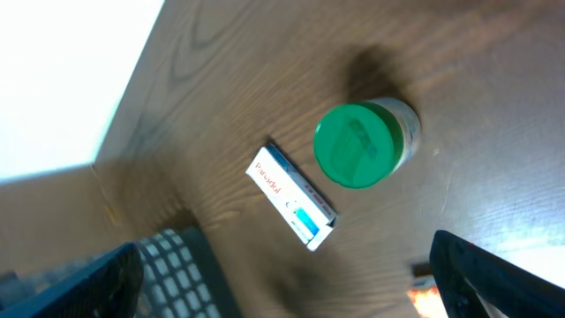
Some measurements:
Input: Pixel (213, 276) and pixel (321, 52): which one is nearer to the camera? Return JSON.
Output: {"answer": "pixel (321, 52)"}
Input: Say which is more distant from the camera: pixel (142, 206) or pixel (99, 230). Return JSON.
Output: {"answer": "pixel (99, 230)"}
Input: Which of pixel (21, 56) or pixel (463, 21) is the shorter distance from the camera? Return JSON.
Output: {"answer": "pixel (463, 21)"}
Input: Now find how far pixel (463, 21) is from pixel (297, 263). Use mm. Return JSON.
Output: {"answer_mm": 331}
